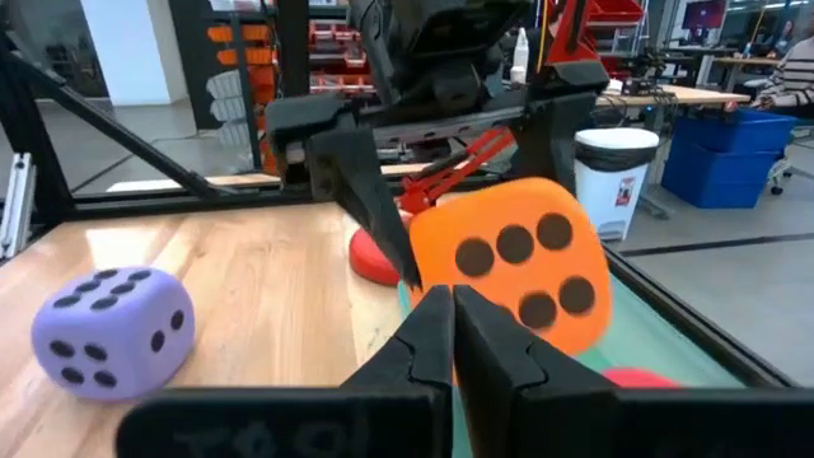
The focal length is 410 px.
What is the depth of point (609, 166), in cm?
205.5
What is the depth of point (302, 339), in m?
0.380
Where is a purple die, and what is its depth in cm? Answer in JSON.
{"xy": [115, 325], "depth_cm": 28.6}
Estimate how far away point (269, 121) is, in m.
0.184
